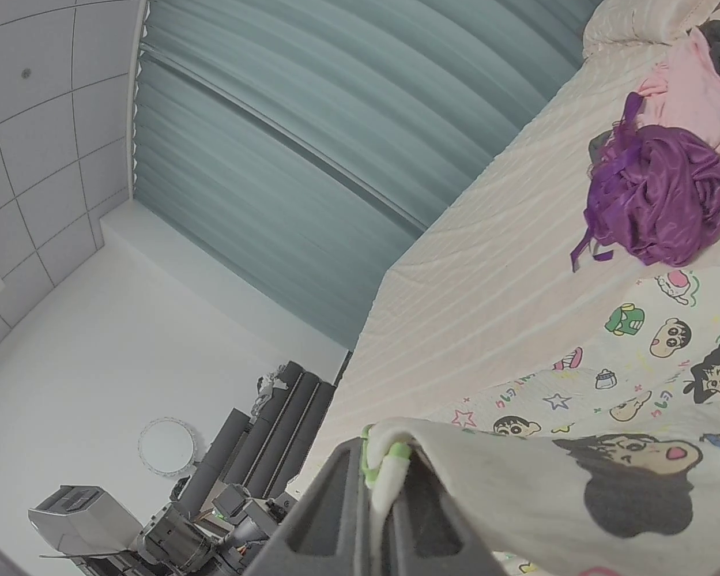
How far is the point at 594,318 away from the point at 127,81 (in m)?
3.08

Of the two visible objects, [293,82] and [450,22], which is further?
[293,82]

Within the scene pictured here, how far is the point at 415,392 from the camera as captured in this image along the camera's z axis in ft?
2.17

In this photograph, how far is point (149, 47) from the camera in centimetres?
154.2

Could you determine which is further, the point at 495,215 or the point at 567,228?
the point at 495,215

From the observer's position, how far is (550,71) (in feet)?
3.44

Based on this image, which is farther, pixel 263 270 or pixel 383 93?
pixel 263 270

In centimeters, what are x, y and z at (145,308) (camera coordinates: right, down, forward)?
(-212.2, 20.5, 257.3)

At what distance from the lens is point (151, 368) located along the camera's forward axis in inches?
92.26

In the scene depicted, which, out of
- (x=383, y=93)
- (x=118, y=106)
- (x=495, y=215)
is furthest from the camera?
(x=118, y=106)

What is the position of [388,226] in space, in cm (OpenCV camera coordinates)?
(18.6, -39.6, 191.0)

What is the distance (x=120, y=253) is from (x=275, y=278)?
1773 millimetres

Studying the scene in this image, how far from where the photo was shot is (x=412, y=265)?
1372mm

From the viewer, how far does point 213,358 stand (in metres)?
2.67

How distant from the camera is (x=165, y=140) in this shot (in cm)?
207.0

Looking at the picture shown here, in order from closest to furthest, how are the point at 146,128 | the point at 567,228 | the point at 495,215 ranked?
1. the point at 567,228
2. the point at 495,215
3. the point at 146,128

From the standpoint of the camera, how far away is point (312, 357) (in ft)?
9.14

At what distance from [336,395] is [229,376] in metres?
1.88

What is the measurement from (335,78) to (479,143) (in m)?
0.85

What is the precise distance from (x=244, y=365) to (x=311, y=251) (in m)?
1.37

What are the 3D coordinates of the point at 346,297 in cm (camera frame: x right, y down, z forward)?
(-11.6, 7.7, 247.9)

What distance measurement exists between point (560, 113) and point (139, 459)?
3.37 metres

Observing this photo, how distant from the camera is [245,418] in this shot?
219.9 centimetres
